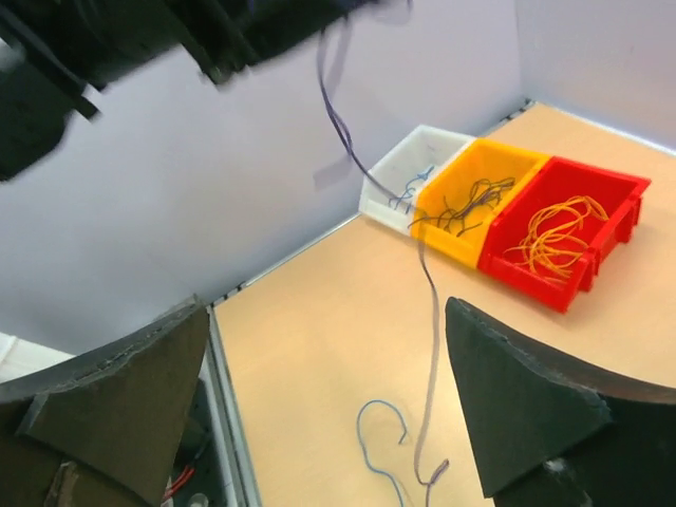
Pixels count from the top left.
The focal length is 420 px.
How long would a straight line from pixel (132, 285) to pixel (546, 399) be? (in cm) 75.1 centimetres
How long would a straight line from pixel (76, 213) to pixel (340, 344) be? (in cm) 43.3 centimetres
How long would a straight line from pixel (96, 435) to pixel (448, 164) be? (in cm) 61.4 centimetres
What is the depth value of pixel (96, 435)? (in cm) 8.2 centimetres
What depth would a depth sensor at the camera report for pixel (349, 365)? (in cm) 56.1 centimetres
